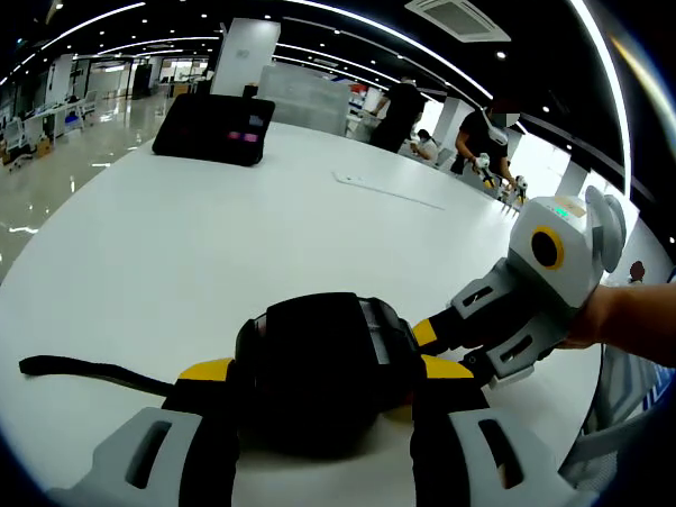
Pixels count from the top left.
Seen from the camera, the spot at pixel [320, 68] lies further off than the spot at pixel [316, 151] by about 442.4 cm.
The depth of the spot at pixel [267, 92] is 86.1 cm.
The spot at pixel [425, 228] is more remote from the camera than the spot at pixel [149, 180] by 15.8 cm.
The actual distance between the spot at pixel [320, 68] and the spot at pixel [352, 243] is close to 698.1 cm.
The spot at pixel [208, 195] is at a depth of 29.0 cm.
